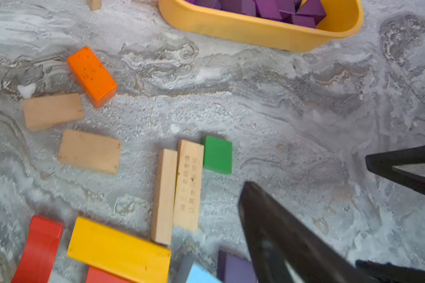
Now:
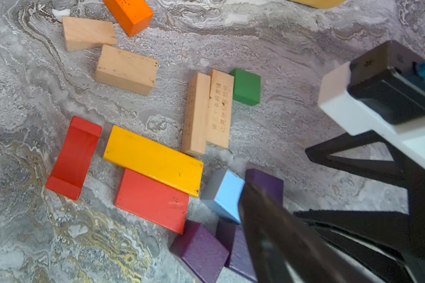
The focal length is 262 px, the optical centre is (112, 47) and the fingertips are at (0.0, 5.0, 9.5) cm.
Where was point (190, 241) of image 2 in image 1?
out of view
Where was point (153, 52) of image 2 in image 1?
[121, 122]
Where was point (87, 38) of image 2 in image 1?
[49, 119]
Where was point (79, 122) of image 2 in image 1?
[38, 224]
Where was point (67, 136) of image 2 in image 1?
[29, 235]
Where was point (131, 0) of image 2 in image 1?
[94, 73]
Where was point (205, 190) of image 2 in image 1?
[175, 278]
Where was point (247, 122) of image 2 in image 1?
[220, 193]
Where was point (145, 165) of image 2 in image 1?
[109, 260]
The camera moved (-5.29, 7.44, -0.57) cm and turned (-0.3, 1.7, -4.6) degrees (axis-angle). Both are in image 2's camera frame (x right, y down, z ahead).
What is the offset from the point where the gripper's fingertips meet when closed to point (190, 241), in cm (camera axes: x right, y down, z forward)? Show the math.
Match in image 1: out of view, so can't triangulate
Depth ≈ 20.4 cm
Right of the camera ≈ 6.2 cm
Down from the camera ≈ 14.2 cm
From the fingertips = (right, down, depth) - fingertips = (6.2, 14.2, 20.4) - (0.0, 5.0, 9.5) = (6.2, 9.2, 10.9) cm
Between the fingers? no
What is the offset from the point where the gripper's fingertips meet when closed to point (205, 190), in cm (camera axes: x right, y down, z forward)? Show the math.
Match in image 1: (175, 278)
Lens distortion: small
Corrected for the turn = (175, 278) rotated by (0.3, -1.7, 4.6) degrees = (148, 278)
Shift in y = 278 - 190 = 88 px
Pixels from centre = 278 - 47 = 231 px
Depth = (focal length × move down - pixels from centre × move ahead) / shift = (262 × 7.44 - 231 × (-0.57)) / 88 = (1949.28 - (-131.67)) / 88 = 2080.95 / 88 = 23.6 cm
Right of the camera ≈ 8.5 cm
Down from the camera ≈ 12.1 cm
From the fingertips = (right, down, depth) - fingertips = (8.5, 12.1, 23.6) - (0.0, 5.0, 9.5) = (8.5, 7.1, 14.1) cm
Between the fingers? no
